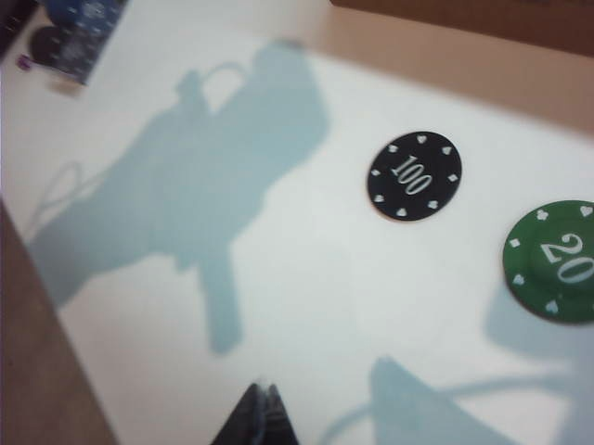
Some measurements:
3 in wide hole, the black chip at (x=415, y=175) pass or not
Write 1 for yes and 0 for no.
1
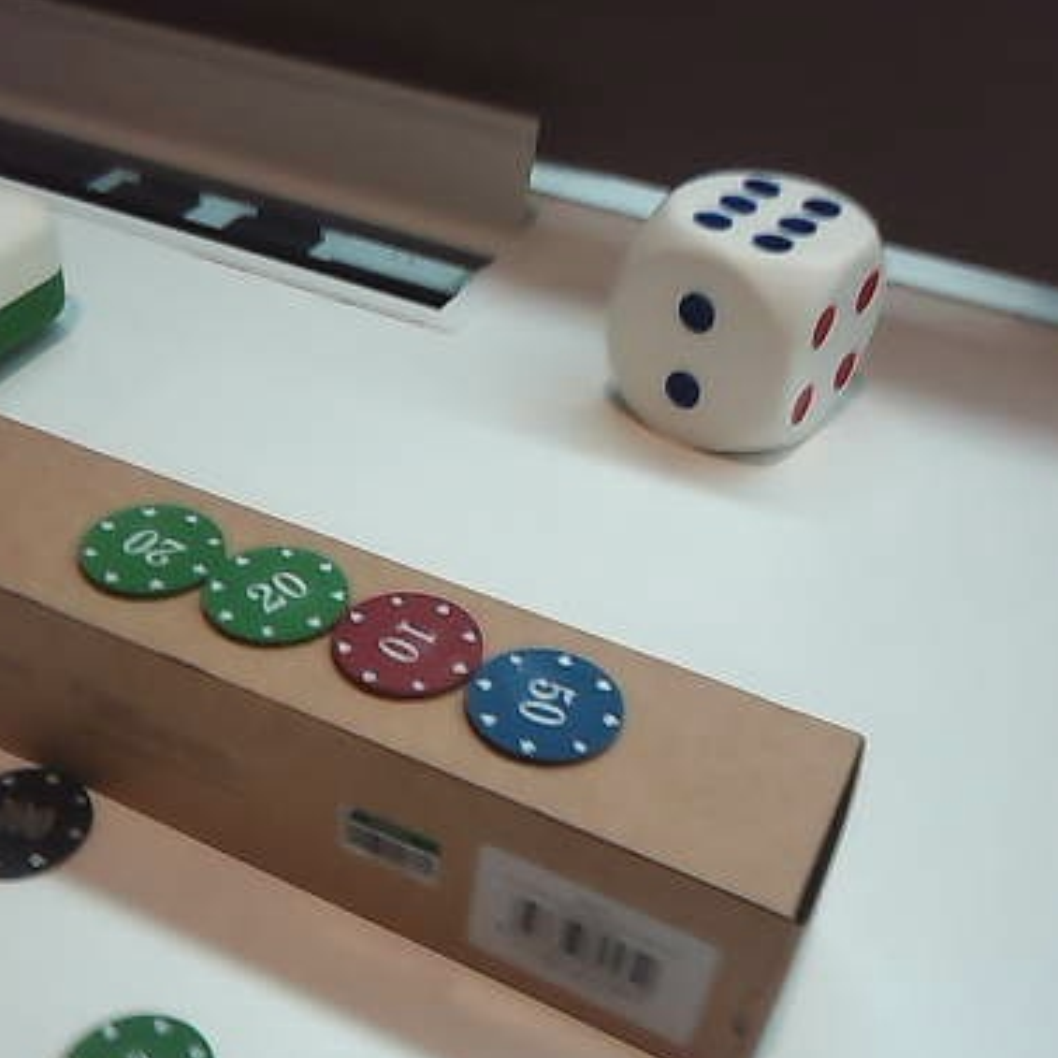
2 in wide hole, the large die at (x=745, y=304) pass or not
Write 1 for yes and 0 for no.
0
